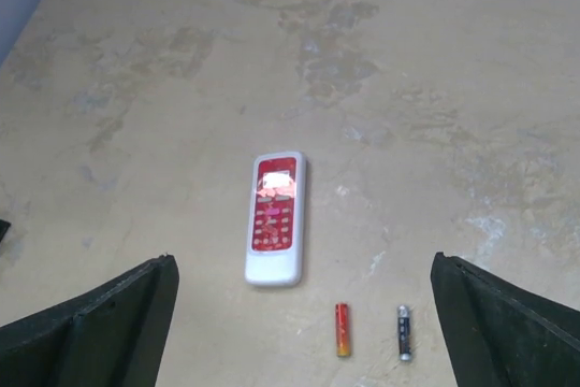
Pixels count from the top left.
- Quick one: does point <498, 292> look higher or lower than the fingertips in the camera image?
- lower
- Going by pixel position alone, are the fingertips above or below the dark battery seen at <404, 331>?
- above
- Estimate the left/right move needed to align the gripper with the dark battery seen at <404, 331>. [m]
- 0.078 metres to the right
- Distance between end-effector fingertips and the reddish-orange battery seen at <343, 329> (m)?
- 0.269 metres
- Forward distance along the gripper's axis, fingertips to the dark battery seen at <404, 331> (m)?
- 0.082 metres
